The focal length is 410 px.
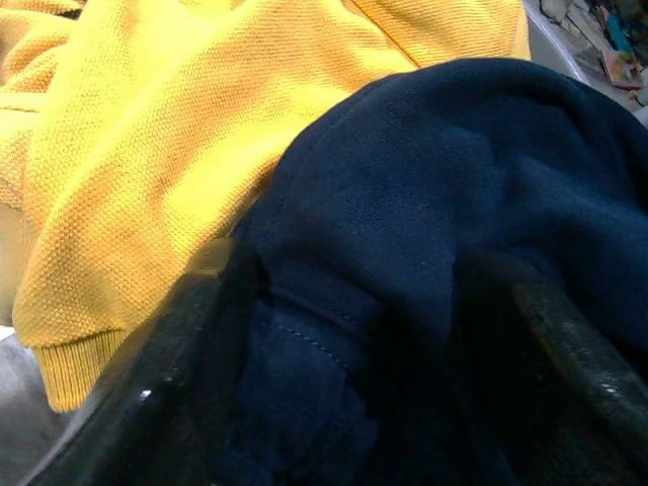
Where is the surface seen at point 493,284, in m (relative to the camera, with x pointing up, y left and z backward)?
(-0.009, -0.034, -0.084)

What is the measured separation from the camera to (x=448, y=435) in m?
0.092

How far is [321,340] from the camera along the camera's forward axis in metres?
0.094

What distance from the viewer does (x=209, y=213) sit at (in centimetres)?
10.3

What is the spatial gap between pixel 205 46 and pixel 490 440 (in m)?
0.118

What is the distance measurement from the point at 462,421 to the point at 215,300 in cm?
6.1

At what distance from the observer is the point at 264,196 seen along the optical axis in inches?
4.09

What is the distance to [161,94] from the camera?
10.3 centimetres

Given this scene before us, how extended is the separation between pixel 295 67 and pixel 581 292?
0.327 feet

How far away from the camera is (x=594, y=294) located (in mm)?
94

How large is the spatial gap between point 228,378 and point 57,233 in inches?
1.99

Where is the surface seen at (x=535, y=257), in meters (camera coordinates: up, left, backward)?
(-0.004, -0.051, -0.101)

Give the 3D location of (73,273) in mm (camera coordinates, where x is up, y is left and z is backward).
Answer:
(-7, 58, -92)

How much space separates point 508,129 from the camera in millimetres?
109

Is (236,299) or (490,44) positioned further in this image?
(490,44)

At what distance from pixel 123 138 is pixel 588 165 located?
0.121 meters

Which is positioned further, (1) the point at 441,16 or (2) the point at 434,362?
(1) the point at 441,16

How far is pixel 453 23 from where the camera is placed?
0.136 m

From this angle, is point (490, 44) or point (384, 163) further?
point (490, 44)

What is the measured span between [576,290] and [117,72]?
0.130 metres

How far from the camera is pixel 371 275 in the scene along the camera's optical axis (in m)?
0.092
